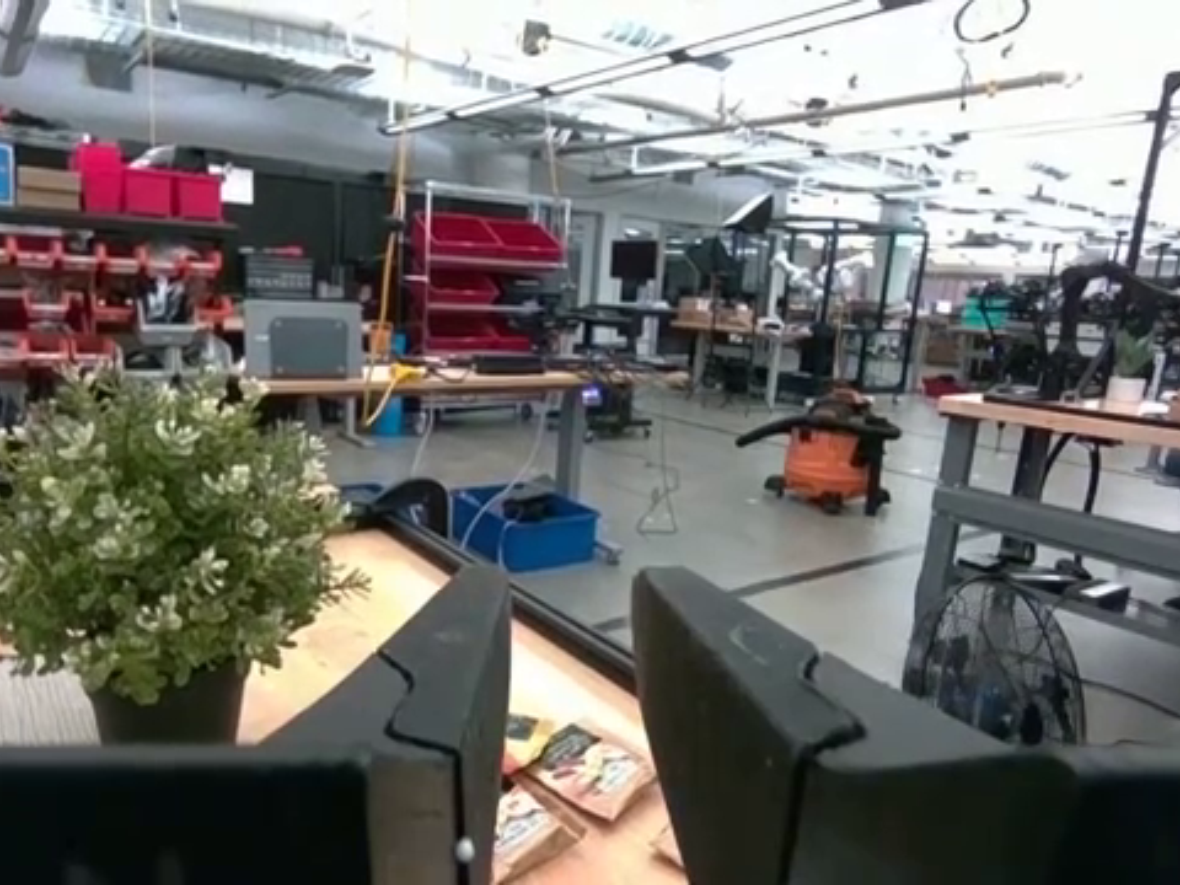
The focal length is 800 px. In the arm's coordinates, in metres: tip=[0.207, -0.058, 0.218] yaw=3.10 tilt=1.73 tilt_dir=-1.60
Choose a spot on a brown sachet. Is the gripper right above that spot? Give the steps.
Brown sachet: at (591, 770)
Going straight down, the gripper lands: below the picture
Gap right in the picture ≈ 0.051 m
Gap up in the picture ≈ 0.293 m
Picture right, in the arm's axes = (cos(yaw), sin(yaw)) = (cos(3.10), sin(3.10)) = (-0.999, 0.042)
Picture up, in the arm's axes = (-sin(yaw), cos(yaw)) = (-0.042, -0.999)
Move = gap right · picture right + gap up · picture up = 0.051 · (-0.999, 0.042) + 0.293 · (-0.042, -0.999) = (-0.063, -0.291) m
New position = tip + move = (0.207, -0.058) + (-0.063, -0.291) = (0.144, -0.349) m
Distance to move = √((-0.063)² + (-0.291)²) = 0.298 m
Lined up (within 0.02 m)? 0.298 ≥ 0.02, so no
